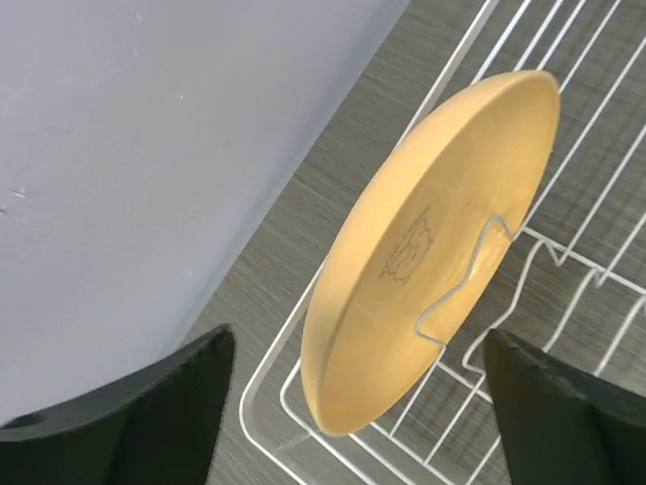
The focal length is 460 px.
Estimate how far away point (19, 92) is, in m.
0.226
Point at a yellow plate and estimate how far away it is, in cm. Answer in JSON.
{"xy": [470, 163], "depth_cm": 21.5}
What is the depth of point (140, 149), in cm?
29.4
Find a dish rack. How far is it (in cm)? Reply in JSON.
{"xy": [620, 274], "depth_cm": 30.0}
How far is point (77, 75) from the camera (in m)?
0.241
